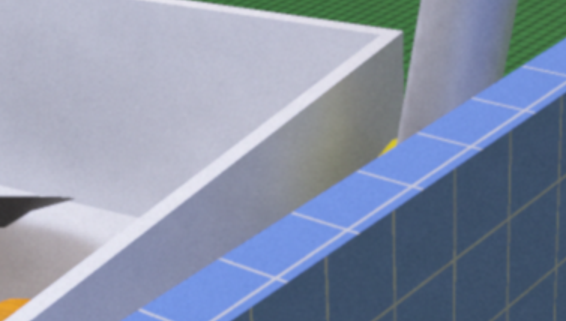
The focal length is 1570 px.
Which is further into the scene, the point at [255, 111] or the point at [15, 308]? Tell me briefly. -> The point at [255, 111] is the farther one.
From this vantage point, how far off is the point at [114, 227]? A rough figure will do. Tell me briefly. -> Looks like 110 cm.
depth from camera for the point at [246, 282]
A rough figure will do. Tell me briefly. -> Around 36 cm.
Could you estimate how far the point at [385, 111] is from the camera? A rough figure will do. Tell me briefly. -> Roughly 96 cm from the viewpoint.
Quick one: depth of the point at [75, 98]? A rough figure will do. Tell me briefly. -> 110 cm or so.
